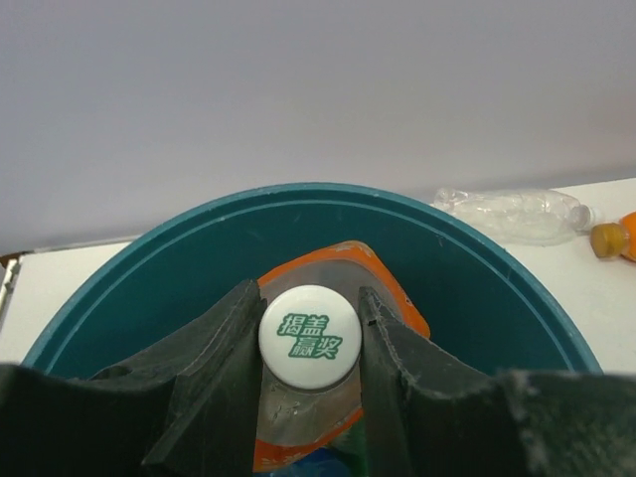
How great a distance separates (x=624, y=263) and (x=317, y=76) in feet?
1.41

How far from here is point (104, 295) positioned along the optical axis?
0.21 m

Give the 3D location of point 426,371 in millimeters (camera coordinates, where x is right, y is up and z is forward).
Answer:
(19, -23, 75)

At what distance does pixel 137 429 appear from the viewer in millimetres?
52

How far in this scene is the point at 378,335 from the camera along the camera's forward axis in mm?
96

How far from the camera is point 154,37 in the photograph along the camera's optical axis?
0.36 meters

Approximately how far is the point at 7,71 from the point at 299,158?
28.2 cm

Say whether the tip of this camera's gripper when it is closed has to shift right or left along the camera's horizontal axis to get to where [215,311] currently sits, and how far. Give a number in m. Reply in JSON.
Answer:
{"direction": "left", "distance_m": 0.024}

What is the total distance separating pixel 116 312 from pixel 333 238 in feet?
0.40

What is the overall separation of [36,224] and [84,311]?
40.4cm

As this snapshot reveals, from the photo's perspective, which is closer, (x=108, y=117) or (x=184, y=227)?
(x=184, y=227)

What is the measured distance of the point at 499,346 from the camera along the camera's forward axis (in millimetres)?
216

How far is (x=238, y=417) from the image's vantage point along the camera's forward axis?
0.10 metres

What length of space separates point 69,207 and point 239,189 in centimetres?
20.3

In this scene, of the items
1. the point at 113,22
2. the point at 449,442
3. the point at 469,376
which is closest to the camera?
the point at 449,442

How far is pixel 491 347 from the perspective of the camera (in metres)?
0.22

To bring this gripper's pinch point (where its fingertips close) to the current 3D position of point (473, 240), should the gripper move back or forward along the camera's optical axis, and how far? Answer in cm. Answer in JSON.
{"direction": "forward", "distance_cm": 6.6}

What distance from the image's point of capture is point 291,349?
114 mm

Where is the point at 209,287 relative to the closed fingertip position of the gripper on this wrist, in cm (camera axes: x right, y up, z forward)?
(-6.2, -1.1, 10.8)

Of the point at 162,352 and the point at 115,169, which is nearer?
the point at 162,352

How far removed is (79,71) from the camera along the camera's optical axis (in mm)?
379

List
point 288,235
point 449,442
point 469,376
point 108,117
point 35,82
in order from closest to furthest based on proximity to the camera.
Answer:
1. point 449,442
2. point 469,376
3. point 288,235
4. point 35,82
5. point 108,117

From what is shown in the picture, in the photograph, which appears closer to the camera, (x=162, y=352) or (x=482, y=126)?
(x=162, y=352)

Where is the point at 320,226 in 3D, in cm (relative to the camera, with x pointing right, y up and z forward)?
(0.1, 0.7, 24.7)

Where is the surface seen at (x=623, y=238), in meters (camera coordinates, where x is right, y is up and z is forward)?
(0.360, 0.001, 0.496)

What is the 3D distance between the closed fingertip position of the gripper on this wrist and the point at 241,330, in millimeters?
45

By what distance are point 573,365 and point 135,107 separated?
1.352 ft
